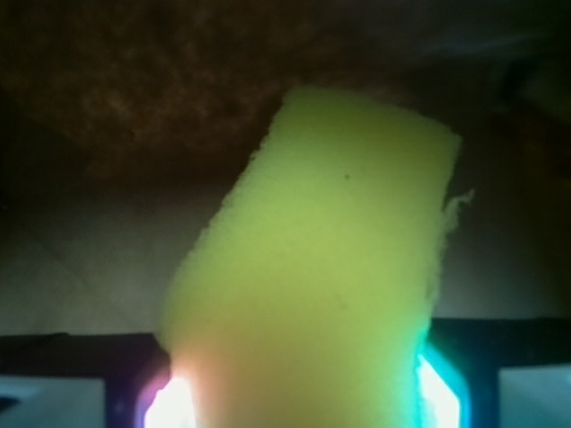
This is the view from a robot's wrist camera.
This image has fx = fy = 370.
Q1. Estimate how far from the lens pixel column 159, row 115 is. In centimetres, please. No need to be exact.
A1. approximately 9 centimetres

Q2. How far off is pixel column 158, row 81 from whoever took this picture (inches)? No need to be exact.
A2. approximately 4 inches

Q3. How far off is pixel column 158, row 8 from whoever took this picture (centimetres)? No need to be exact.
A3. approximately 8 centimetres

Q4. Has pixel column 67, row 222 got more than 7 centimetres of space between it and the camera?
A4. yes

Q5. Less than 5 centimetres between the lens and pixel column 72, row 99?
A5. no

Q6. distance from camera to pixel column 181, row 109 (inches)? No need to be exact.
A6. approximately 4 inches

